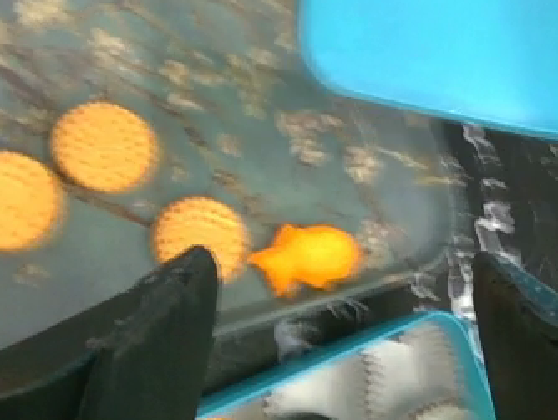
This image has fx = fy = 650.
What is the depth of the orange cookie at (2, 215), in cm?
31.2
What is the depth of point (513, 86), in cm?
30.8
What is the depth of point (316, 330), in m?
0.380
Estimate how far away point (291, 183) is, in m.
0.395
